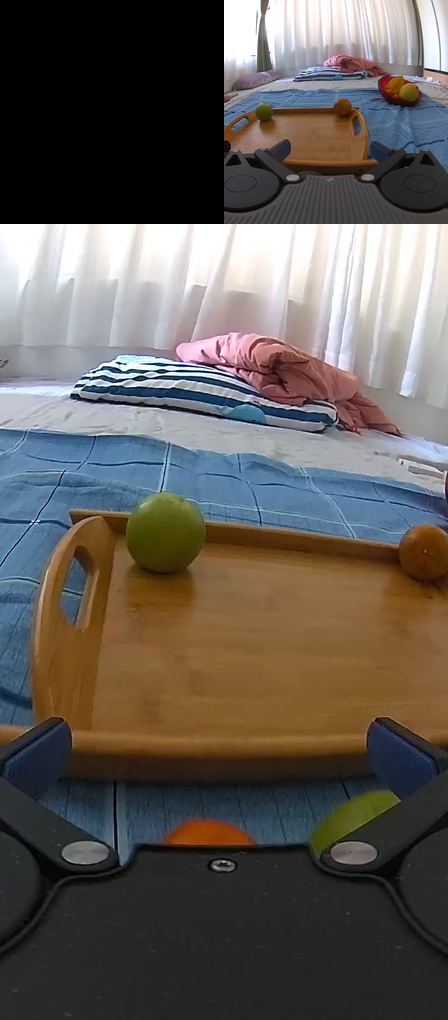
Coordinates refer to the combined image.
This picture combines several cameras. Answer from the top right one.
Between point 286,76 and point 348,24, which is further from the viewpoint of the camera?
point 286,76

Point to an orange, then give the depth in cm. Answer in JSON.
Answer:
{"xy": [342, 109], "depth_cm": 35.6}

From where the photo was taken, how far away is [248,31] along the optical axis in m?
1.239

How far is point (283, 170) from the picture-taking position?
62 mm

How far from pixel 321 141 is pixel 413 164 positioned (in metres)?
0.218

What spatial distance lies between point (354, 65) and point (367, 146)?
3.478ft

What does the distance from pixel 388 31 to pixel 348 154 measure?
5.864ft

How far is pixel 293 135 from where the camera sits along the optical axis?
28.7cm

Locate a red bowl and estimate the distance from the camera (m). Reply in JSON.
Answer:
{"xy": [396, 101], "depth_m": 0.471}

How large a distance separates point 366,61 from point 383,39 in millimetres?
574

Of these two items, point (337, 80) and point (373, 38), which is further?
point (373, 38)

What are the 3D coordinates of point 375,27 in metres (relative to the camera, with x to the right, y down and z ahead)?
(0.542, -1.127, 1.401)

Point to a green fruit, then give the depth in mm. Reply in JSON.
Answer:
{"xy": [264, 111], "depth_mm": 343}

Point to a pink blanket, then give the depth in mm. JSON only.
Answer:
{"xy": [354, 66], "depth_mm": 1143}

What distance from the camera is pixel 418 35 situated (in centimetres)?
132.9

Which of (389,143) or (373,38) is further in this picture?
(373,38)

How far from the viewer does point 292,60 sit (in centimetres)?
164.6

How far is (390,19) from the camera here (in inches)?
51.80

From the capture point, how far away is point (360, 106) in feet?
1.519

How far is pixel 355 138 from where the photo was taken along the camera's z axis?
0.821 feet

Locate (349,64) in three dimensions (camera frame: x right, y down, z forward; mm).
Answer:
(131, -437, 1138)

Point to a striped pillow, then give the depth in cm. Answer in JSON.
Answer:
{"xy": [330, 76], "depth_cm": 114.6}
